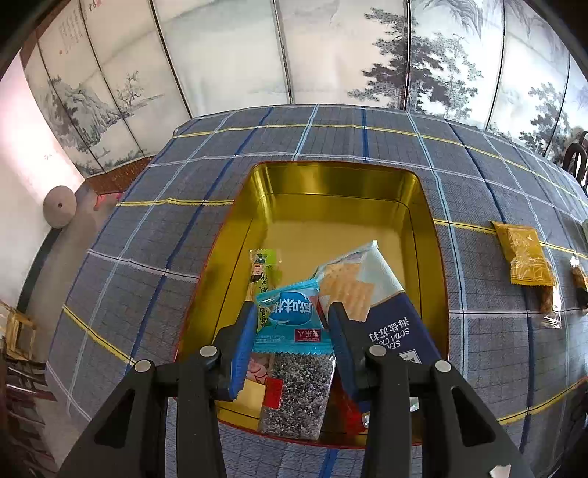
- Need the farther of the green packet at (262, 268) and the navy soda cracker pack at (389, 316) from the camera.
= green packet
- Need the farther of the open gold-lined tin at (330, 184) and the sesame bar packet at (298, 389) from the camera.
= open gold-lined tin
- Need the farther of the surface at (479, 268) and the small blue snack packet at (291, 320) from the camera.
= surface at (479, 268)
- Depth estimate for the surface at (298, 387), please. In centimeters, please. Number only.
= 10.3
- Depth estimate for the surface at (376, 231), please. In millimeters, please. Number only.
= 221
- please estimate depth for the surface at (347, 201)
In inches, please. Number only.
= 9.7
